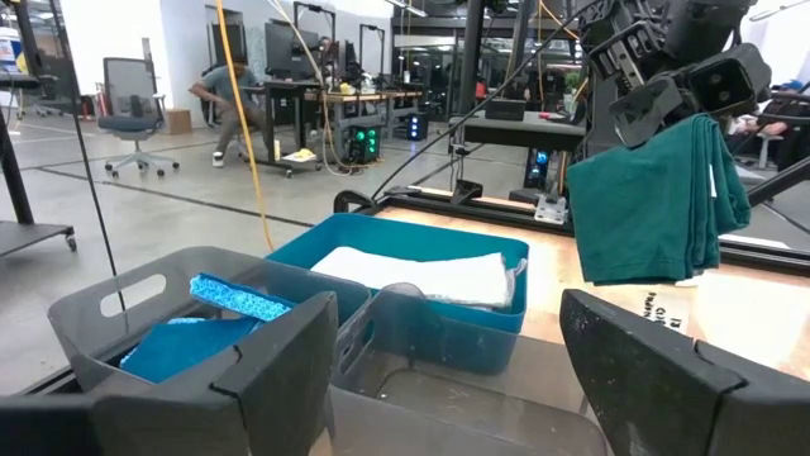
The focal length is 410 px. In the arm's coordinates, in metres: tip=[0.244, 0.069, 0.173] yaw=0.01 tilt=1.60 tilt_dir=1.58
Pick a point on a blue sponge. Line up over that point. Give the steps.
Blue sponge: pixel (241, 298)
Going straight down, the gripper lands: below the image
Offset right in the image ≈ -0.124 m
Offset up in the image ≈ 0.161 m
Image right, in the arm's axes = (cos(yaw), sin(yaw)) = (cos(0.01), sin(0.01)) = (1.000, 0.010)
Image up, in the arm's axes = (-sin(yaw), cos(yaw)) = (-0.010, 1.000)
Move = offset right × image right + offset up × image up = -0.124 × (1.000, 0.010) + 0.161 × (-0.010, 1.000) = (-0.126, 0.160) m
Target = tip + move = (0.244, 0.069) + (-0.126, 0.160) = (0.118, 0.229) m
Length of the move = √((-0.126)² + 0.160²) = 0.204 m
Lined up already (within 0.02 m)? 0.204 ≥ 0.02, so no
